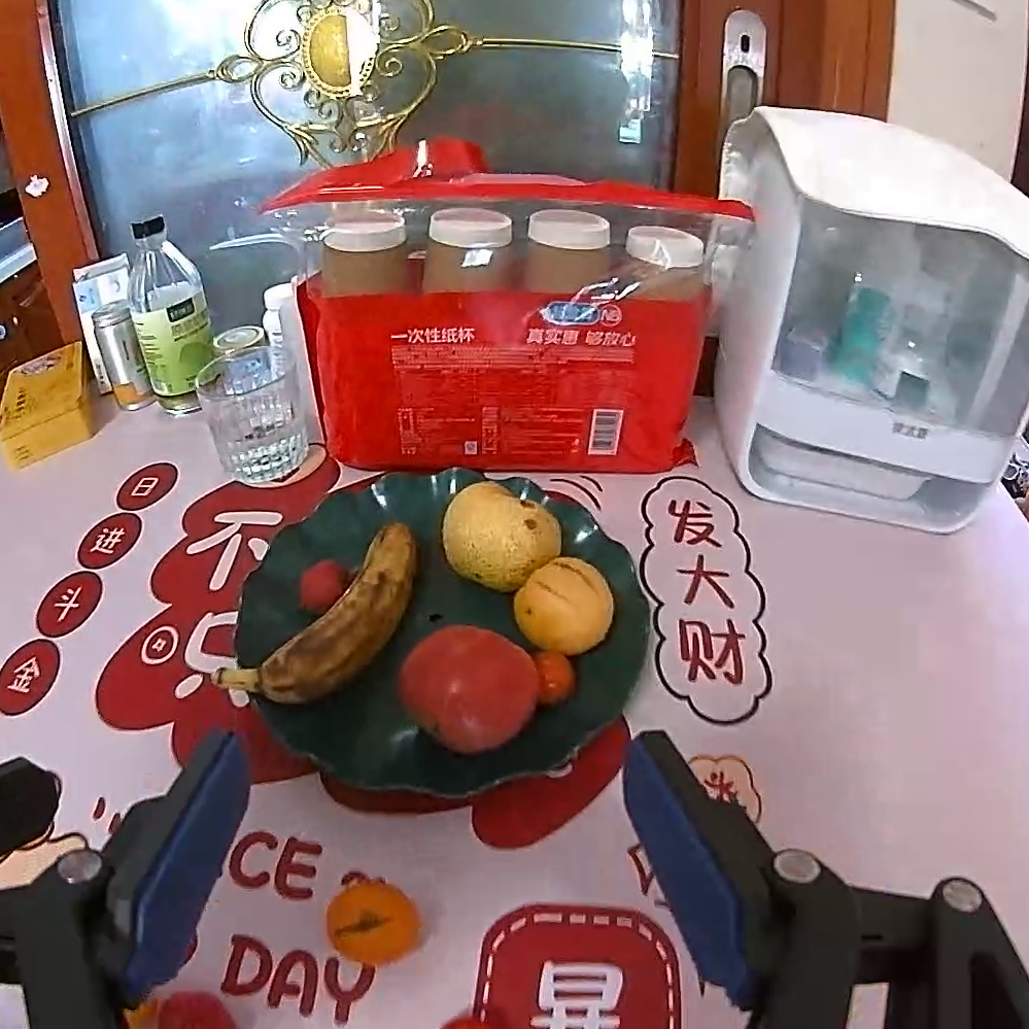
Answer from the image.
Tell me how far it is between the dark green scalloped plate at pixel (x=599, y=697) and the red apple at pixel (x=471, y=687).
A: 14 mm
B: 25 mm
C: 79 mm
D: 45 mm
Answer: C
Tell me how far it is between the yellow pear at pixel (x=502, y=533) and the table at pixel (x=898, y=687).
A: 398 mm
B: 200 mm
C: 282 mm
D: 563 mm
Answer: C
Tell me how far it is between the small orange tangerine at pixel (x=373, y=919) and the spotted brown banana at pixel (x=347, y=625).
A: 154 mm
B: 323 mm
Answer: A
